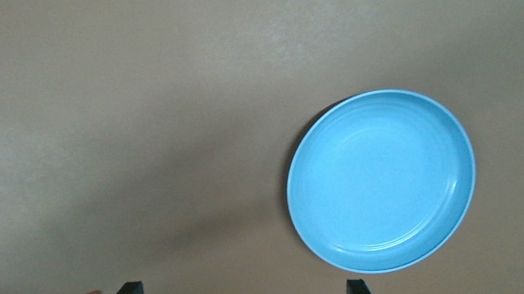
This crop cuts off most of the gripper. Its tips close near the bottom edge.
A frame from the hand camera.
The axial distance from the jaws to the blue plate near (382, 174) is 20.8 centimetres.
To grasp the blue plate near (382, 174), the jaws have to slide right.
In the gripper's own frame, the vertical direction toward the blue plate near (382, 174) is up.
